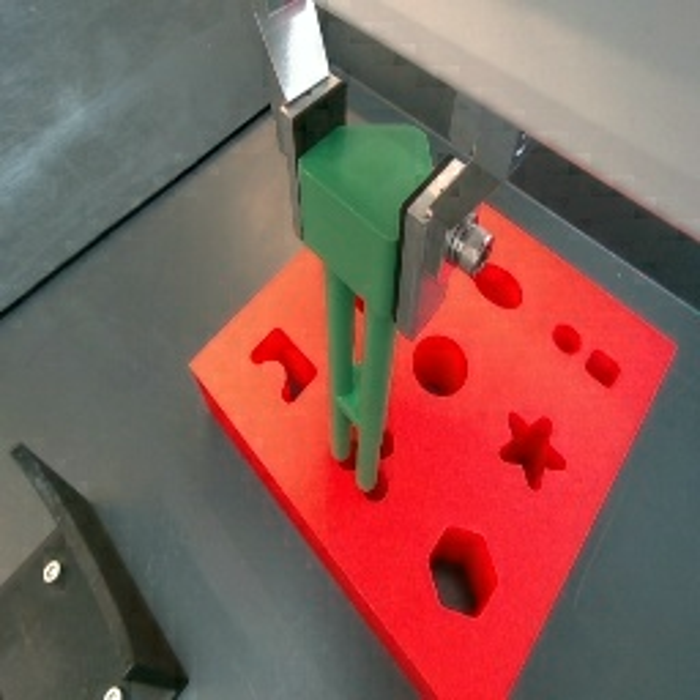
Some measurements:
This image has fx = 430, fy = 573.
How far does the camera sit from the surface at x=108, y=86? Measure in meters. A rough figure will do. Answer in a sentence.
I'd say 0.40m.
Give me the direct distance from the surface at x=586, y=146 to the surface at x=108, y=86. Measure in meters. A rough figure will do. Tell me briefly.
Looks like 0.45m.
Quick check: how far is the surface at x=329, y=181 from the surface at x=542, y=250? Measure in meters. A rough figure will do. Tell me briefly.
0.24m or so.
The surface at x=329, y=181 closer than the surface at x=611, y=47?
no
